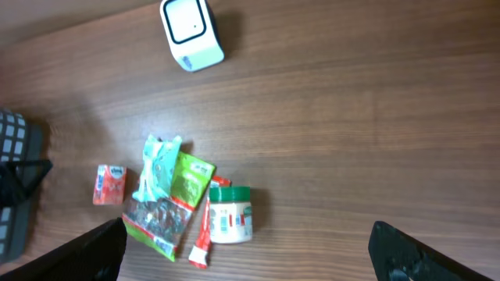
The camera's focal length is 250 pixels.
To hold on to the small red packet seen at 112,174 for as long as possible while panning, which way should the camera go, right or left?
Left
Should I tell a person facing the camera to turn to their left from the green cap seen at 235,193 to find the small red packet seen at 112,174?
No
